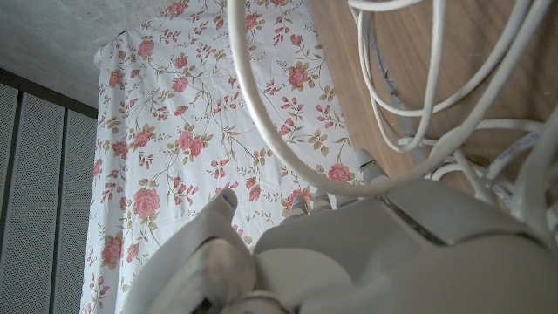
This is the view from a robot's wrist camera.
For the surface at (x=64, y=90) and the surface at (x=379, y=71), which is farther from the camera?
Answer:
The surface at (x=64, y=90)
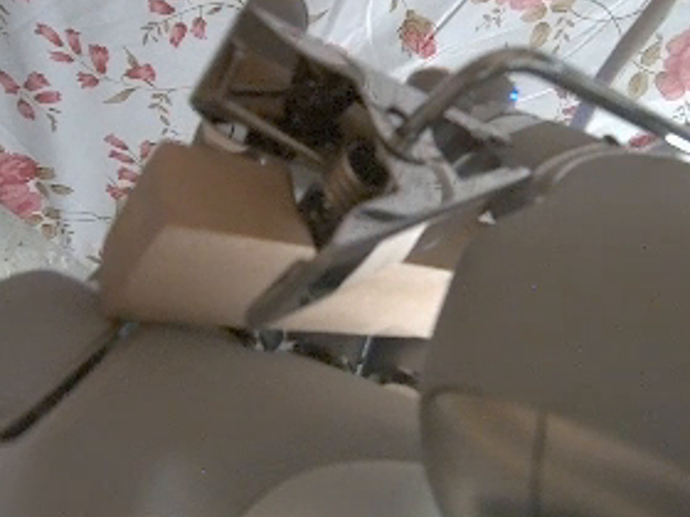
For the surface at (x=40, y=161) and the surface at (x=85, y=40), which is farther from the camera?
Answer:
The surface at (x=40, y=161)
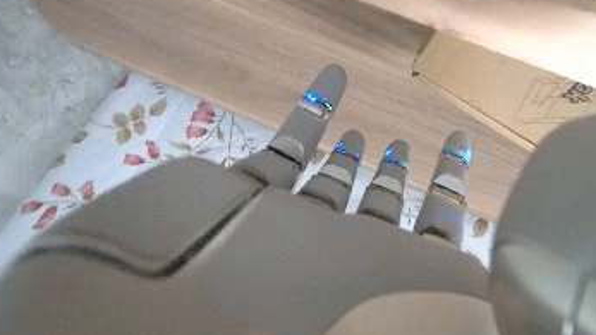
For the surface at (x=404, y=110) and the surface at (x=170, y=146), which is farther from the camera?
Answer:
The surface at (x=170, y=146)
